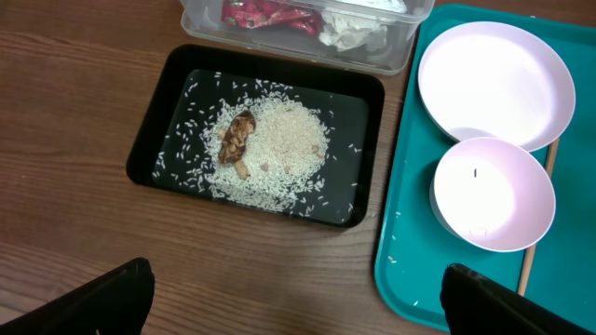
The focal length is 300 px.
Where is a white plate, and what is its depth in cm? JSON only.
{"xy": [495, 82], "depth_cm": 38.6}
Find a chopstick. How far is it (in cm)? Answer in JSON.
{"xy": [522, 280], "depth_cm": 32.2}
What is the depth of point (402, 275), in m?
0.329
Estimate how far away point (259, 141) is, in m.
0.374
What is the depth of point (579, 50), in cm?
40.0
